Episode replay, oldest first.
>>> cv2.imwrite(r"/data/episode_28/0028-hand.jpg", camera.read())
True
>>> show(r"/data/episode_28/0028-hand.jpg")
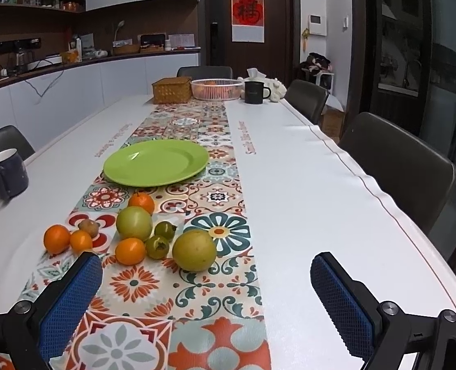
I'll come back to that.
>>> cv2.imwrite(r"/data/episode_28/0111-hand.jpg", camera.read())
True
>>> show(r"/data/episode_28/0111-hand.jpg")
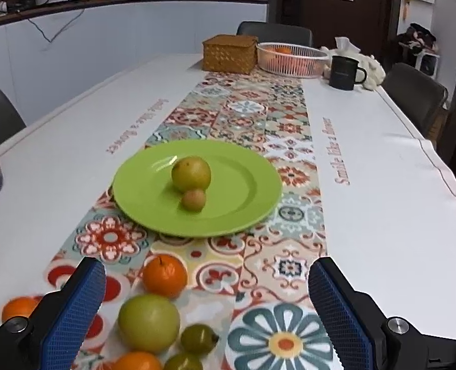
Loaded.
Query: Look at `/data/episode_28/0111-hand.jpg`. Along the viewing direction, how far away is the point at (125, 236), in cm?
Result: 34 cm.
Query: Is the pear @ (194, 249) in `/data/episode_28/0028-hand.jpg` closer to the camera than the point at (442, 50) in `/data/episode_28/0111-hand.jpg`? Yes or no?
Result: Yes.
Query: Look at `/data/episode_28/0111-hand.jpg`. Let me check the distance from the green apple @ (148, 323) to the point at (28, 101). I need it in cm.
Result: 127 cm.
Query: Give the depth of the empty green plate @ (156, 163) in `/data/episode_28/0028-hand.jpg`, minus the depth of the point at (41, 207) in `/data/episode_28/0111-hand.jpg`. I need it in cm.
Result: 16 cm.
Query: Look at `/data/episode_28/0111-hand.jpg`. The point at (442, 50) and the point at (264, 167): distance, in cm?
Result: 207 cm.
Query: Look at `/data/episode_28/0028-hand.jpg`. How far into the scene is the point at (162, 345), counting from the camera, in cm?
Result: 20 cm.
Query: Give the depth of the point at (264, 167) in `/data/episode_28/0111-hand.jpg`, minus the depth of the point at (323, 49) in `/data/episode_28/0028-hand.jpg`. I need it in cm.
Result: -172 cm.
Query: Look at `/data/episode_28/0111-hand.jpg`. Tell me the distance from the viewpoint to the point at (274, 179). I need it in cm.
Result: 42 cm.
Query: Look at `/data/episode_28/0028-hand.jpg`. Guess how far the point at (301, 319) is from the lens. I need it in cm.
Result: 23 cm.
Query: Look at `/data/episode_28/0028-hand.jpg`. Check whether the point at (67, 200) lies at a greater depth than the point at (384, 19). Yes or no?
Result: No.
